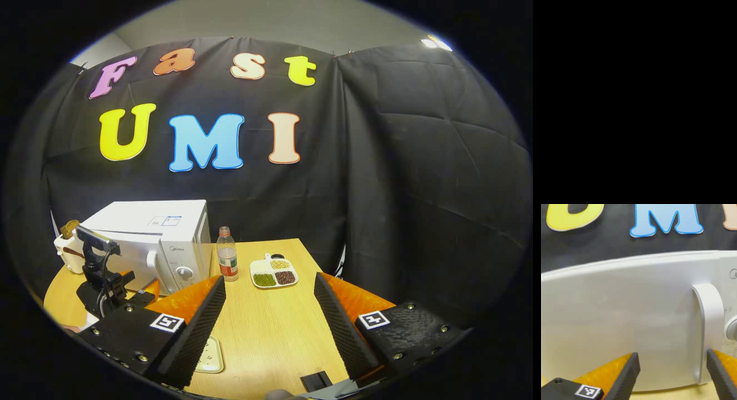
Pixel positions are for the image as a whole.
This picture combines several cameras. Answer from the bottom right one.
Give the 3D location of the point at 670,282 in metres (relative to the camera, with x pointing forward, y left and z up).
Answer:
(0.149, -0.033, 0.023)

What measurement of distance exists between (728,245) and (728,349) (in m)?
0.638

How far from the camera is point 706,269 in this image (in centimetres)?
14.4

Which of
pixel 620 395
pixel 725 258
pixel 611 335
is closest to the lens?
pixel 620 395

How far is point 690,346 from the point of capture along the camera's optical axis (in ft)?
0.576

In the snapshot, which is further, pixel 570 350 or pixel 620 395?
pixel 570 350

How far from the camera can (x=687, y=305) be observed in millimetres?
156

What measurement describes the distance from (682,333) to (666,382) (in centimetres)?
11.6

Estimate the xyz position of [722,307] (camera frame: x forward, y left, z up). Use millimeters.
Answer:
(127, -81, -8)

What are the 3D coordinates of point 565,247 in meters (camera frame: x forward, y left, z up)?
(0.530, 0.327, 0.249)

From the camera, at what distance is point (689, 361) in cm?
18.5

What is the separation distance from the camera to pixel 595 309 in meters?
0.163

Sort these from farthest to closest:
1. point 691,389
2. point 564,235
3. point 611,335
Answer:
point 564,235 → point 691,389 → point 611,335

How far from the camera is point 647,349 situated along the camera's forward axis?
0.179 m

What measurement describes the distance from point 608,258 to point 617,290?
473 millimetres

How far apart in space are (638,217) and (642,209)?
0.174 feet

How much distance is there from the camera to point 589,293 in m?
0.157

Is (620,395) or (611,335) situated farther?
(611,335)

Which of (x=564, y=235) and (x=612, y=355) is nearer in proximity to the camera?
(x=612, y=355)

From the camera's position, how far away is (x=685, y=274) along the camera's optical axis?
0.146m

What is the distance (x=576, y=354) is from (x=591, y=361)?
2.5 centimetres

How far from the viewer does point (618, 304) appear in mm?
159

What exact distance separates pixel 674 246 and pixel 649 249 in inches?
4.36
